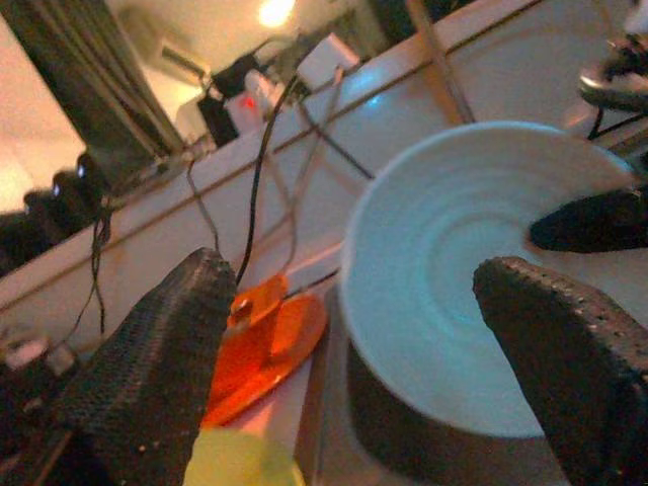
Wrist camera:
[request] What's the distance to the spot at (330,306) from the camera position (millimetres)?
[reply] approximately 504 millimetres
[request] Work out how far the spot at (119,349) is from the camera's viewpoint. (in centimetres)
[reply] approximately 6.5 centimetres
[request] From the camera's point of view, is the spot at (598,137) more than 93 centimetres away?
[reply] no
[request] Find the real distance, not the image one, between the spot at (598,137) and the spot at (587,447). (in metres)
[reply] approximately 0.615 metres
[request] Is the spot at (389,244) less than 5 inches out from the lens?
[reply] no
